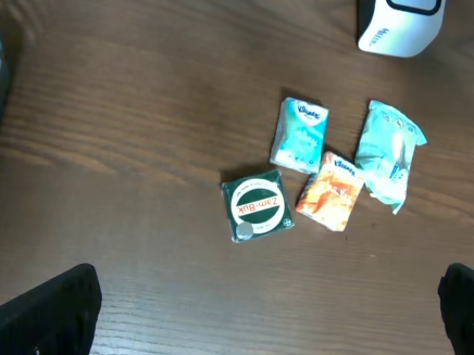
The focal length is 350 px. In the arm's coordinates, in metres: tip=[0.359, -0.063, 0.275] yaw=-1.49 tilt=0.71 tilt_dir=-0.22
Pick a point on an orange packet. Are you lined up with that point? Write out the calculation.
Orange packet: pixel (333, 188)
Where the gripper would land if it went straight down: (198, 250)
Offset right in the picture ≈ 0.136 m
Offset up in the picture ≈ 0.065 m
Picture right, in the arm's axes = (cos(yaw), sin(yaw)) = (cos(-1.49), sin(-1.49)) = (0.081, -0.997)
Picture up, in the arm's axes = (-sin(yaw), cos(yaw)) = (0.997, 0.081)
Move = offset right × picture right + offset up × picture up = 0.136 × (0.081, -0.997) + 0.065 × (0.997, 0.081) = (0.076, -0.130) m
New position = tip + move = (0.359, -0.063) + (0.076, -0.130) = (0.435, -0.193) m
Length of the move = √(0.076² + (-0.130)²) = 0.151 m
Lined up (within 0.02 m)? 0.151 ≥ 0.02, so no
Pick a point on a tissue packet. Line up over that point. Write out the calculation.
Tissue packet: pixel (390, 137)
Where the gripper would land if it went straight down: (198, 250)
Offset right in the picture ≈ 0.206 m
Offset up in the picture ≈ 0.126 m
Picture right, in the arm's axes = (cos(yaw), sin(yaw)) = (cos(-1.49), sin(-1.49)) = (0.081, -0.997)
Picture up, in the arm's axes = (-sin(yaw), cos(yaw)) = (0.997, 0.081)
Move = offset right × picture right + offset up × picture up = 0.206 × (0.081, -0.997) + 0.126 × (0.997, 0.081) = (0.142, -0.195) m
New position = tip + move = (0.359, -0.063) + (0.142, -0.195) = (0.501, -0.258) m
Length of the move = √(0.142² + (-0.195)²) = 0.241 m
Already lined up (within 0.02 m)? 0.241 ≥ 0.02, so no
